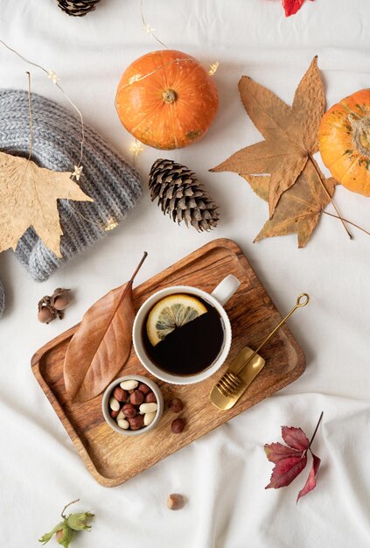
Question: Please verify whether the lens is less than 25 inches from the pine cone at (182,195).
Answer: No

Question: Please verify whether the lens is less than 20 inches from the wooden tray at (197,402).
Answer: No

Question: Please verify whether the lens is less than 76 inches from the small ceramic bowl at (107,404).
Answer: Yes

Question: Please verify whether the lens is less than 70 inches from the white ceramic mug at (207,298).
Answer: Yes

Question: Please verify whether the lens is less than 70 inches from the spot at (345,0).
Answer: Yes

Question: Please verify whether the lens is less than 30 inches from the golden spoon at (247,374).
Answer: No

